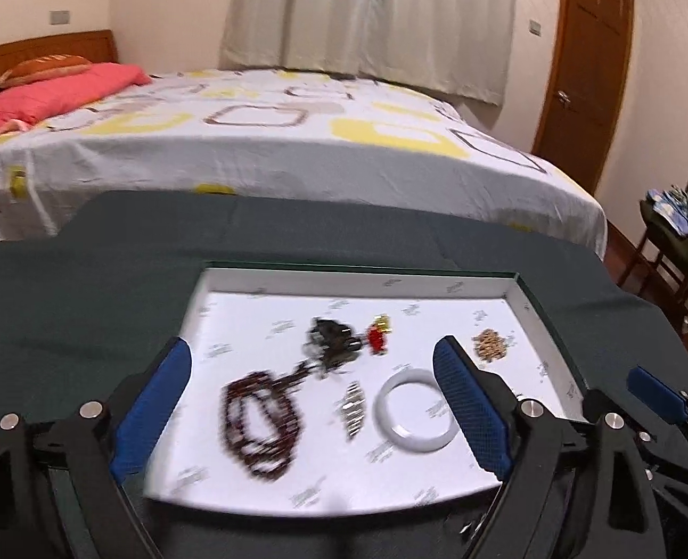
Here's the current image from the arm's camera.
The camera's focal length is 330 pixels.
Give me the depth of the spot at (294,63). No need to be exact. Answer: 1.48 meters
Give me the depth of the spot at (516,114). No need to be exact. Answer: 1.73 meters
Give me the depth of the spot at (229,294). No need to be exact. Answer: 0.30 meters
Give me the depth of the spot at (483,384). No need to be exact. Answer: 0.09 meters
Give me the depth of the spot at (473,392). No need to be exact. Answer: 0.09 meters
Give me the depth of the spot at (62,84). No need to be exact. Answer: 0.70 meters
